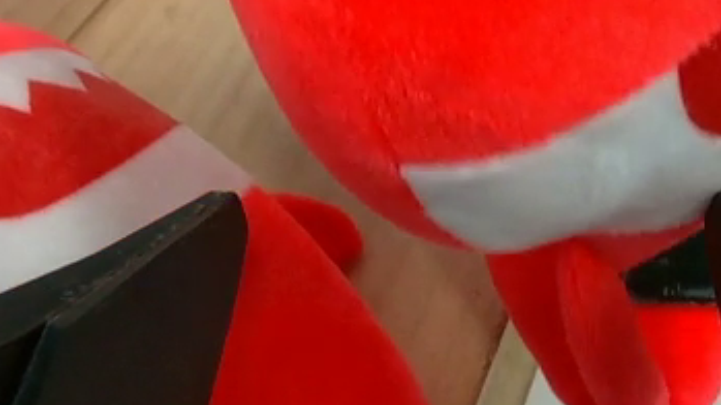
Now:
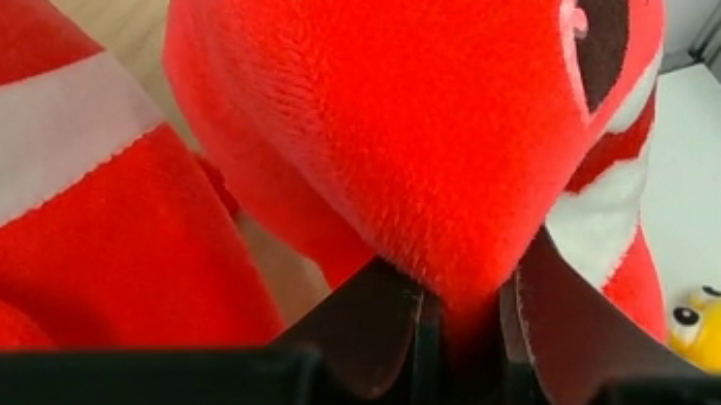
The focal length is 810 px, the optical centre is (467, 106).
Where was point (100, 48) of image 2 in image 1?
[174, 123]
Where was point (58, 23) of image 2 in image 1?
[122, 112]
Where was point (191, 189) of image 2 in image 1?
[284, 260]
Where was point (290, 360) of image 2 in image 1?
on the gripper
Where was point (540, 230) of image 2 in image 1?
moved
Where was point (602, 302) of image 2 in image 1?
on the gripper
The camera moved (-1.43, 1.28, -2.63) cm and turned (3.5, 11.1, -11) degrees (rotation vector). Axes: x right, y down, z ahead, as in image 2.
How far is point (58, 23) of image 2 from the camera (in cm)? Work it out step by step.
Same point in image 1: (122, 112)
Lens distortion: small
Corrected for the turn = (122, 112) rotated by (-3.5, -11.1, 11) degrees = (-81, 75)
Disparity in x = -81 - 58 = -139 px
Pixels from centre = -81 - 467 = -548 px
Depth = (focal length × move right - pixels from centre × move ahead) / disparity = (810 × (-1.43) - (-548) × (-2.63)) / (-139) = (-1158.3 - 1441.24) / (-139) = -2599.54 / (-139) = 18.7 cm
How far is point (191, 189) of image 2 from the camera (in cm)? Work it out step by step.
Same point in image 1: (284, 260)
Lens distortion: small
Corrected for the turn = (284, 260) rotated by (-3.5, -11.1, 11) degrees = (72, 268)
Disparity in x = 72 - 191 = -119 px
Pixels from centre = 72 - 467 = -395 px
Depth = (focal length × move right - pixels from centre × move ahead) / disparity = (810 × (-1.43) - (-395) × (-2.63)) / (-119) = (-1158.3 - 1038.85) / (-119) = -2197.15 / (-119) = 18.5 cm
